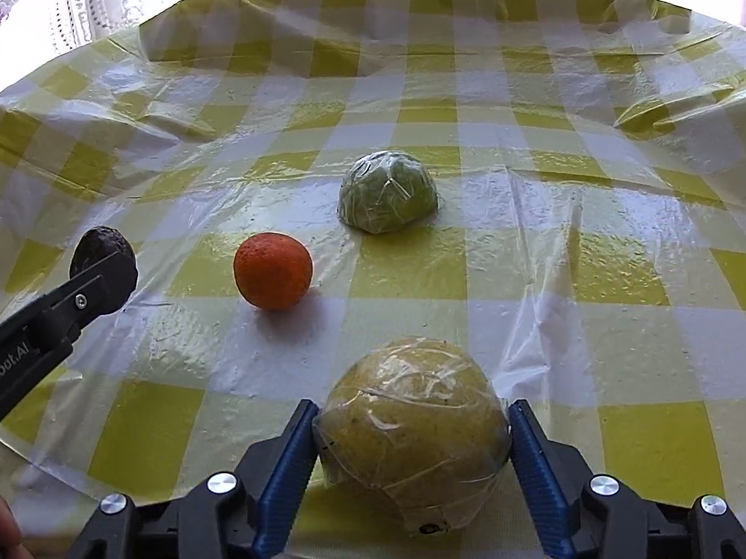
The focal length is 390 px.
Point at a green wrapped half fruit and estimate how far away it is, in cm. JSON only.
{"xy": [388, 193], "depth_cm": 20.0}
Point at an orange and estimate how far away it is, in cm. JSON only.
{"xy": [272, 271], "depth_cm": 16.4}
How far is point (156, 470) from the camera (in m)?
0.127
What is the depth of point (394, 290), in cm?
18.6
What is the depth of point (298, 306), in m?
0.183
